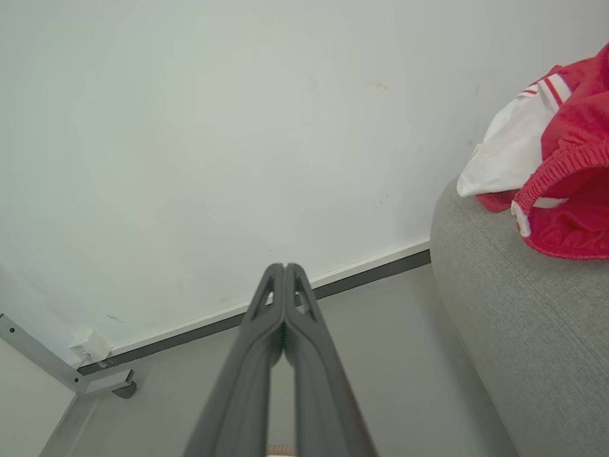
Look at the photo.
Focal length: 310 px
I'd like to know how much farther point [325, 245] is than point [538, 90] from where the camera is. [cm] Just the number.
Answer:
46.1
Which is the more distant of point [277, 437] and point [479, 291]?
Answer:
point [277, 437]
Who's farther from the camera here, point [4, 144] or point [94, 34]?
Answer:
point [4, 144]
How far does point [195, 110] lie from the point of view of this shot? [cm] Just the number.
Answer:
59.9
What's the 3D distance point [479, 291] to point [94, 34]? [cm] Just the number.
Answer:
71.2
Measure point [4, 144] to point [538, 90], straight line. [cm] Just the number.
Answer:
92.2
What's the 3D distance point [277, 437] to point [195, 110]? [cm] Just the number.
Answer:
64.5
